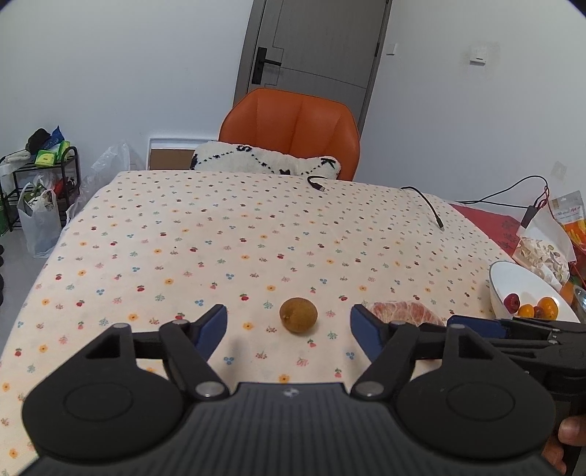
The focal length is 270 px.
- I need to know which is nearer the camera, the small round brown fruit seen at (299, 315) or the white cushion seen at (263, 161).
- The small round brown fruit
- Let me know the depth of the orange chair seen at (289, 128).
- About 91.4 cm
- Need the closer of the surface at (357, 110) and the surface at (430, 177) to the camera.
- The surface at (430, 177)
- What's the distance to the pomelo segment seen at (402, 309) from the camera position?
- About 21.8 cm
- So how far is the orange chair seen at (289, 128) from the surface at (241, 137)?
- About 17.5 cm
- Depth of the surface at (195, 292) from the viewer?
- About 21.7 cm
- Report the depth value at the surface at (241, 137).
- About 87.3 cm
